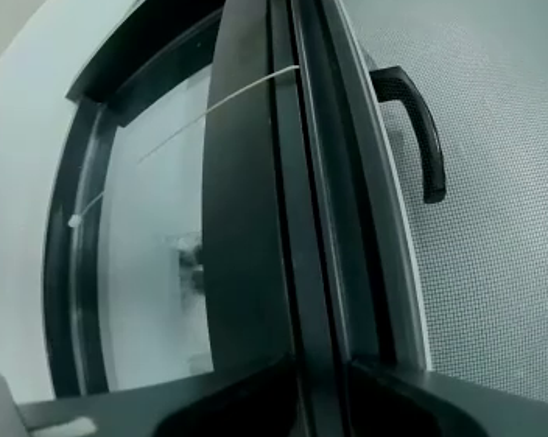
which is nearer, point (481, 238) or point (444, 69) point (481, 238)
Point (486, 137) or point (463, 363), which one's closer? point (463, 363)
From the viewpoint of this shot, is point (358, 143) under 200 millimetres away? Yes
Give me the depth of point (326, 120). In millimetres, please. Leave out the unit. 127
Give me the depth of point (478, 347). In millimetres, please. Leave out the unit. 118
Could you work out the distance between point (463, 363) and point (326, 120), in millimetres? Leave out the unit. 196
